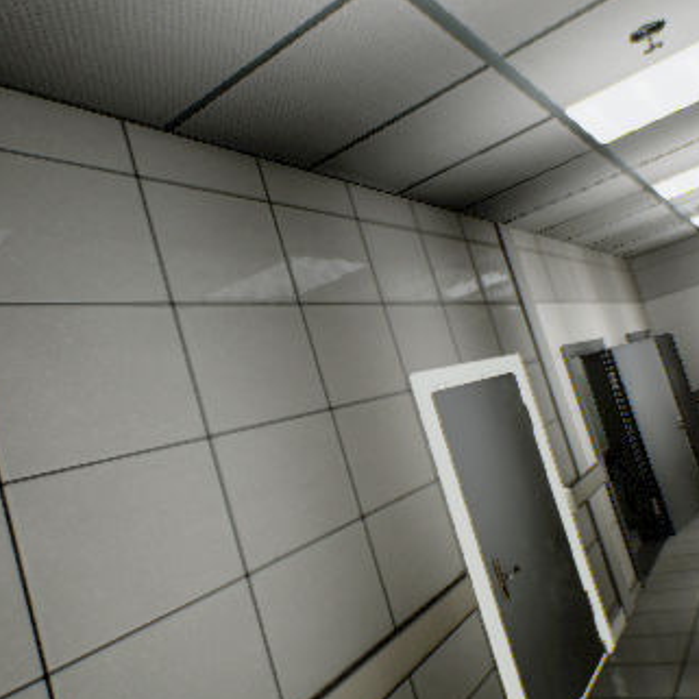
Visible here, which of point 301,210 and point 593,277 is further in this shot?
point 593,277

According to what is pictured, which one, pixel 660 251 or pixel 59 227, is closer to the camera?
pixel 59 227

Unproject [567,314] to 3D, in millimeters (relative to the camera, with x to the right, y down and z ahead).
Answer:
(2054, -319, 7154)

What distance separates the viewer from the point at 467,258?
17.1 ft

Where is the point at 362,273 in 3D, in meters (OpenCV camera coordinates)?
(0.04, -0.39, 3.74)

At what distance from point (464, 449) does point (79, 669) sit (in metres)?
2.78

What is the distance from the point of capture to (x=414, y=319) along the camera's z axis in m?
4.12

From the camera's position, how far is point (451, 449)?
3.96 m

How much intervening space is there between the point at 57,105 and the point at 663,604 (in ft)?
18.7

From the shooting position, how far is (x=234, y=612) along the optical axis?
7.24 feet

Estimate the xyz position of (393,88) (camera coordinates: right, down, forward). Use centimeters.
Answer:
(16, -107, 296)

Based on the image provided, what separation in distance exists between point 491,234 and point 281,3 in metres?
3.96

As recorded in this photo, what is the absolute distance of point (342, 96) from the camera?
9.46ft

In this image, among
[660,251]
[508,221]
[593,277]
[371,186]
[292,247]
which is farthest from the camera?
[660,251]

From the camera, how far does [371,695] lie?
2600 mm

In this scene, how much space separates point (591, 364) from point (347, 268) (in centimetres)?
501

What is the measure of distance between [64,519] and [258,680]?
34.9 inches

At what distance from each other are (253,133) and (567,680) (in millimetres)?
3631

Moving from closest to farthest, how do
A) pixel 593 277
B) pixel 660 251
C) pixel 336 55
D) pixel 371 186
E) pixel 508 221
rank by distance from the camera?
pixel 336 55 → pixel 371 186 → pixel 508 221 → pixel 593 277 → pixel 660 251

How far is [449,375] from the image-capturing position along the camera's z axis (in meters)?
4.22

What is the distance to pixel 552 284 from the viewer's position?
7.02 metres

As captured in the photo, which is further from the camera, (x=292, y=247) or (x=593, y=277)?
(x=593, y=277)

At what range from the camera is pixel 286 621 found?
241 centimetres
